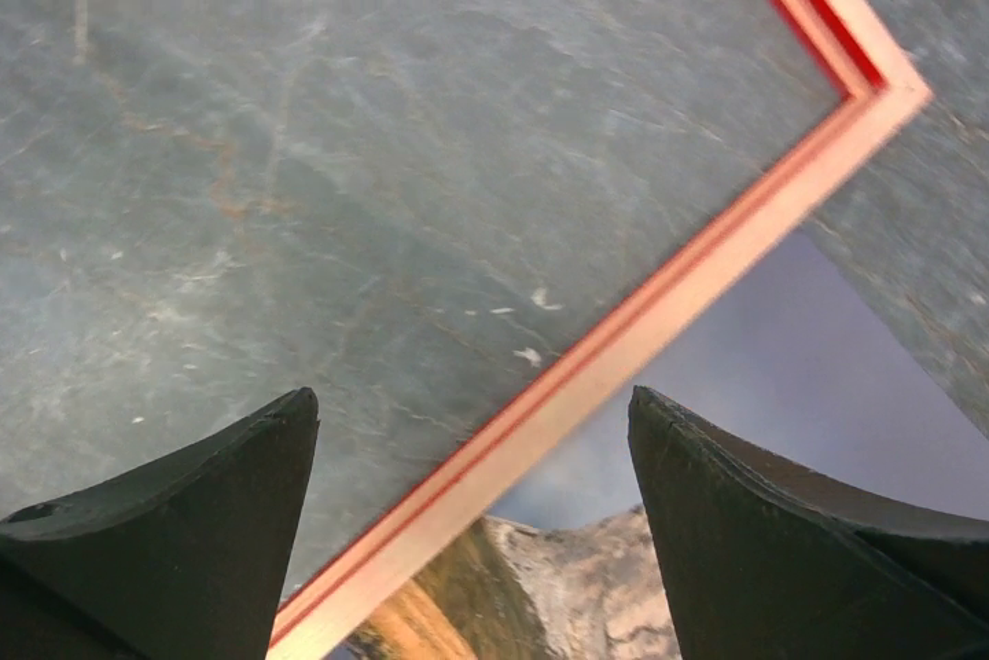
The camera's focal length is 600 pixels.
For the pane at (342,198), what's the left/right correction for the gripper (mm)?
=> Estimate: 52 mm to the left.
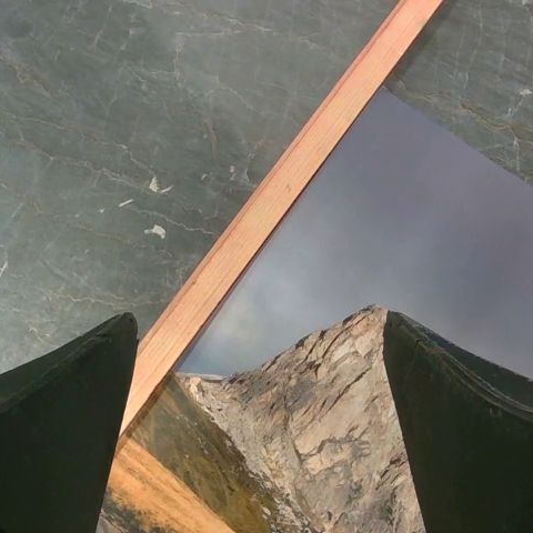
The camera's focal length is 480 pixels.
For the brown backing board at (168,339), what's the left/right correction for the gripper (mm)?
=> Estimate: 43 mm to the left.
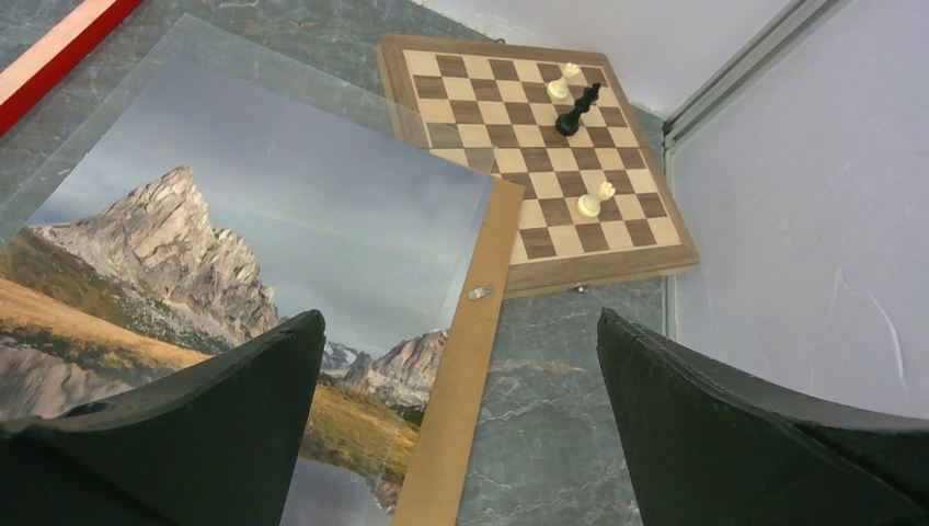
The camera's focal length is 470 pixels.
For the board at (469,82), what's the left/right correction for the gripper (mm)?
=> Estimate: 8 mm to the right.
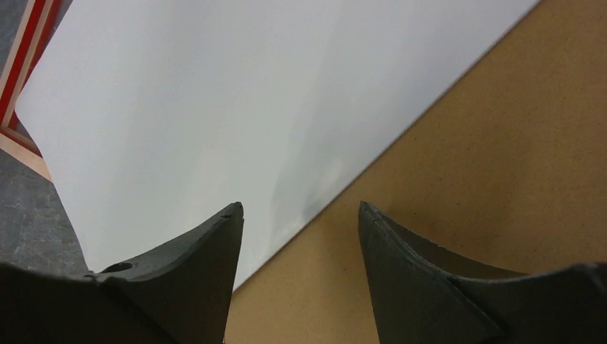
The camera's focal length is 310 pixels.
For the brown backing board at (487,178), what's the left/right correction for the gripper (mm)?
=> Estimate: 90 mm to the right.
